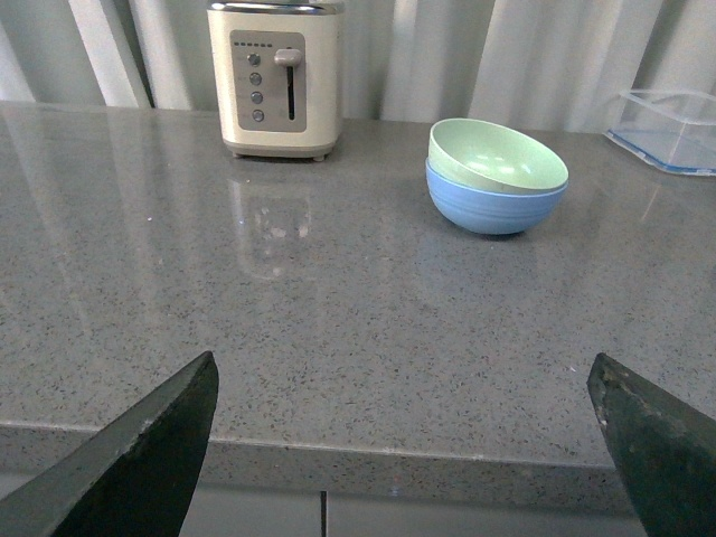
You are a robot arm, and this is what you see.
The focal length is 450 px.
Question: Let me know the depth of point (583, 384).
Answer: 26.9 cm

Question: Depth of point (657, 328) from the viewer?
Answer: 32.0 cm

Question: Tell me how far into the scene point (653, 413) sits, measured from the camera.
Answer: 8.0 cm

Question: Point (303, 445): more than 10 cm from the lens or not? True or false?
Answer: true

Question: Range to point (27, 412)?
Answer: 23.5 cm

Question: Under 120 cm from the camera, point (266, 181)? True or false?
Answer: true

